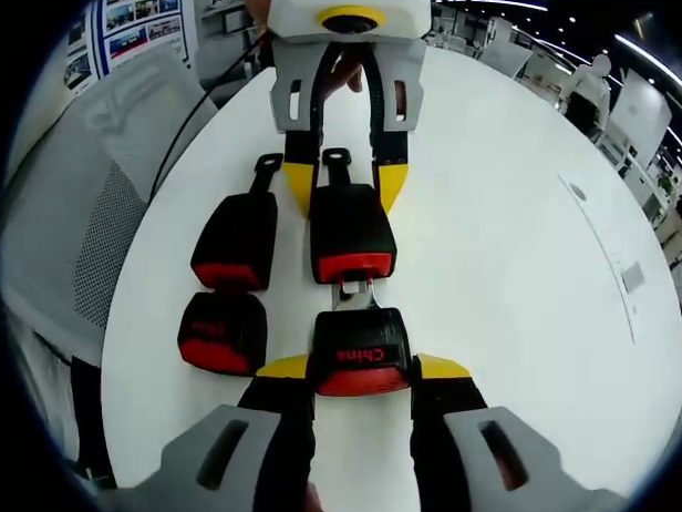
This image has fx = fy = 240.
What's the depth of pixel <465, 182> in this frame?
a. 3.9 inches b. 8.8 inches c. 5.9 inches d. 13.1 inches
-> b
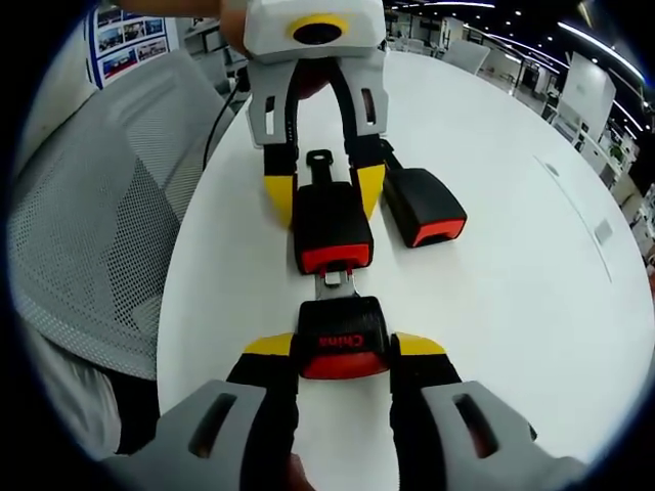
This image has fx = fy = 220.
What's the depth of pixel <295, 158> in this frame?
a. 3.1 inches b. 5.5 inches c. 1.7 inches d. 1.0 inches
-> b
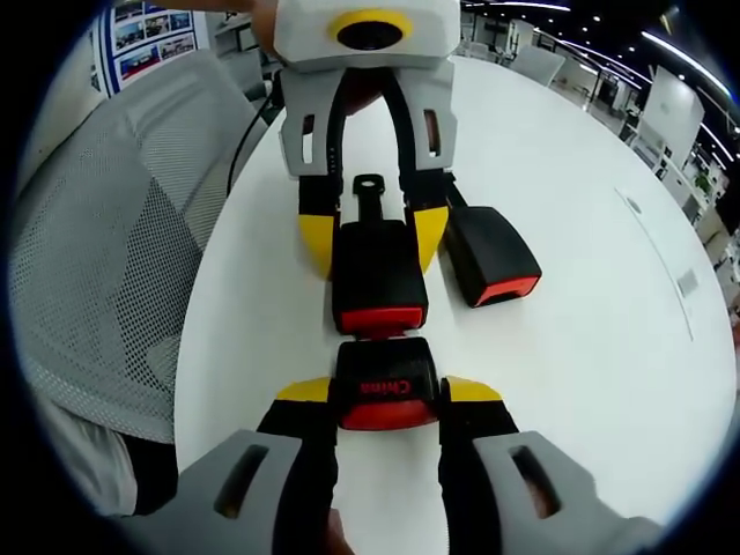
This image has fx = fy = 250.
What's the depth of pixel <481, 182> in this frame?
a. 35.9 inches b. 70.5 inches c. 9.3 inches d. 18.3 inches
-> c
